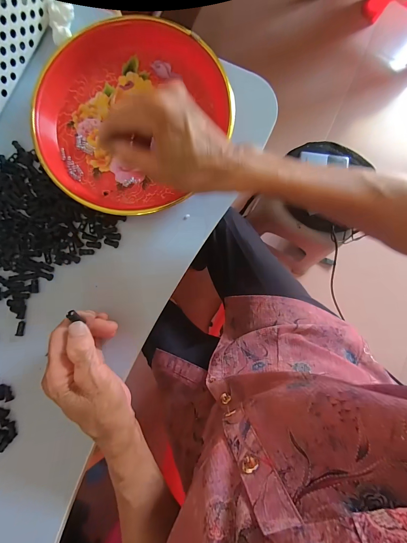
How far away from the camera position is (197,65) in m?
0.309

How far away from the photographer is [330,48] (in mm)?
1225

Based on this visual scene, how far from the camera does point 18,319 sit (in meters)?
0.296

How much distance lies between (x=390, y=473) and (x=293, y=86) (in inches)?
65.51

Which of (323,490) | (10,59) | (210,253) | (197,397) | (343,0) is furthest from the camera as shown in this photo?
(343,0)

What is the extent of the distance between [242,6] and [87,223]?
1552 millimetres

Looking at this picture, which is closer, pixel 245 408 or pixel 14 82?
pixel 245 408

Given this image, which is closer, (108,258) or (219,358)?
(108,258)

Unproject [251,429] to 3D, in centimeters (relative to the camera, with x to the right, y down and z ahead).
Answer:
(4.4, 14.6, 23.8)

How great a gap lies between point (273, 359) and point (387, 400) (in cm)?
23.9

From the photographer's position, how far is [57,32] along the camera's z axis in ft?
1.006

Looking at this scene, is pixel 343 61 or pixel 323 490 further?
pixel 343 61

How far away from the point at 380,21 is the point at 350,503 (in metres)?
1.676

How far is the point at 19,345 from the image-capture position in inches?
11.65

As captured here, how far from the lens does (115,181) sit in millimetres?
306

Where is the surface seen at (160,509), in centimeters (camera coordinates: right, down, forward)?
(-4.7, 25.6, 27.9)

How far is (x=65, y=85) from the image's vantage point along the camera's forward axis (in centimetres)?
30.7

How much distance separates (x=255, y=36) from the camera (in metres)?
1.296

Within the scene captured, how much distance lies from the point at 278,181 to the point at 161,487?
1.117 feet

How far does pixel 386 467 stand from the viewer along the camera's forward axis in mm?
161

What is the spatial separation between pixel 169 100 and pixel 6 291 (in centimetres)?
27.2

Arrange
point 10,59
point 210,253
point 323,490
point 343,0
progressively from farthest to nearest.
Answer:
point 343,0 > point 210,253 > point 10,59 > point 323,490

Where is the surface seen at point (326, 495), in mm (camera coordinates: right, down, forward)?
(79, 144, 166)
